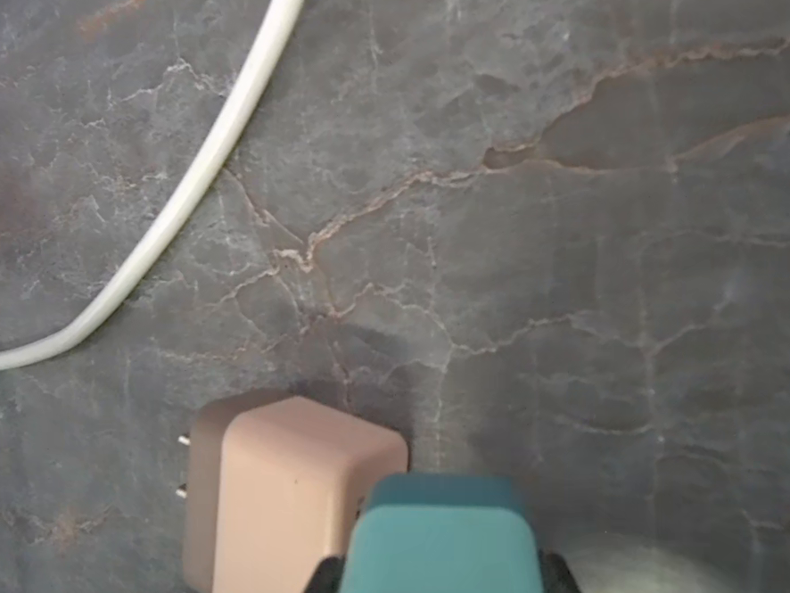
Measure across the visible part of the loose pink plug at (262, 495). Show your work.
True size ~ 4.8 cm
Opposite edges: (197, 588), (327, 406)
Size in pixels = sqrt((327 - 197)**2 + (588 - 406)**2) = 224 px
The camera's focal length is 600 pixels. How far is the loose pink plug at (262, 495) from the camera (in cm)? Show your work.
Depth = focal length * true size / size in pixels = 600 * 4.8 / 224 = 12.9 cm
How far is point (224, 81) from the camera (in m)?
0.172
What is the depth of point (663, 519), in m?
0.106
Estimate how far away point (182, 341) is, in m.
0.182
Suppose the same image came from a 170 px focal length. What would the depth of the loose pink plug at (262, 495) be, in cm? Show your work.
Depth = focal length * true size / size in pixels = 170 * 4.8 / 224 = 3.6 cm
